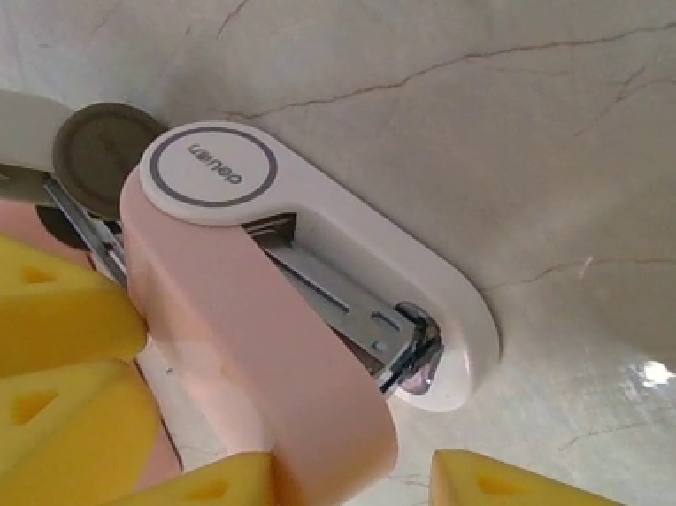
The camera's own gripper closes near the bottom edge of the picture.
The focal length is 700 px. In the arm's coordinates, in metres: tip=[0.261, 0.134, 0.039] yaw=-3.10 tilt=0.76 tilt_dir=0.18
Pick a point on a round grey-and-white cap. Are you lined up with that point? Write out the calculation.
Round grey-and-white cap: at (213, 174)
Spot straight below the gripper: (353, 487)
Gap right in the image ≈ -0.045 m
Gap up in the image ≈ 0.026 m
Image right, in the arm's axes = (cos(yaw), sin(yaw)) = (cos(-3.10), sin(-3.10)) = (-0.999, -0.042)
Image up, in the arm's axes = (-sin(yaw), cos(yaw)) = (0.042, -0.999)
Move = gap right × image right + gap up × image up = -0.045 × (-0.999, -0.042) + 0.026 × (0.042, -0.999) = (0.046, -0.024) m
New position = tip + move = (0.261, 0.134) + (0.046, -0.024) = (0.307, 0.110) m
Distance to move = √(0.046² + (-0.024)²) = 0.052 m
Lined up (within 0.02 m)? 0.052 ≥ 0.02, so no
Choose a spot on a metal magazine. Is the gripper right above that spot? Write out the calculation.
Metal magazine: at (351, 312)
Spot straight below the gripper: (353, 487)
Gap right in the image ≈ -0.017 m
Gap up in the image ≈ 0.012 m
Image right, in the arm's axes = (cos(yaw), sin(yaw)) = (cos(-3.10), sin(-3.10)) = (-0.999, -0.042)
Image up, in the arm's axes = (-sin(yaw), cos(yaw)) = (0.042, -0.999)
Move = gap right × image right + gap up × image up = -0.017 × (-0.999, -0.042) + 0.012 × (0.042, -0.999) = (0.017, -0.011) m
New position = tip + move = (0.261, 0.134) + (0.017, -0.011) = (0.278, 0.123) m
Distance to move = √(0.017² + (-0.011)²) = 0.02025 m
Lined up (within 0.02 m)? 0.02025 ≥ 0.02, so no
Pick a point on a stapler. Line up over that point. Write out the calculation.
Stapler: at (248, 338)
Spot straight below the gripper: (353, 487)
Gap right in the image ≈ -0.018 m
Gap up in the image ≈ 0.017 m
Image right, in the arm's axes = (cos(yaw), sin(yaw)) = (cos(-3.10), sin(-3.10)) = (-0.999, -0.042)
Image up, in the arm's axes = (-sin(yaw), cos(yaw)) = (0.042, -0.999)
Move = gap right × image right + gap up × image up = -0.018 × (-0.999, -0.042) + 0.017 × (0.042, -0.999) = (0.019, -0.016) m
New position = tip + move = (0.261, 0.134) + (0.019, -0.016) = (0.280, 0.118) m
Distance to move = √(0.019² + (-0.016)²) = 0.025 m
Lined up before moving (within 0.02 m)? 0.025 ≥ 0.02, so no
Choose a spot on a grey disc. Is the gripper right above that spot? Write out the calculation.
Grey disc: at (112, 144)
Spot straight below the gripper: (353, 487)
Gap right in the image ≈ -0.082 m
Gap up in the image ≈ 0.019 m
Image right, in the arm's axes = (cos(yaw), sin(yaw)) = (cos(-3.10), sin(-3.10)) = (-0.999, -0.042)
Image up, in the arm's axes = (-sin(yaw), cos(yaw)) = (0.042, -0.999)
Move = gap right × image right + gap up × image up = -0.082 × (-0.999, -0.042) + 0.019 × (0.042, -0.999) = (0.083, -0.016) m
New position = tip + move = (0.261, 0.134) + (0.083, -0.016) = (0.344, 0.118) m
Distance to move = √(0.083² + (-0.016)²) = 0.085 m
Lined up (within 0.02 m)? 0.085 ≥ 0.02, so no
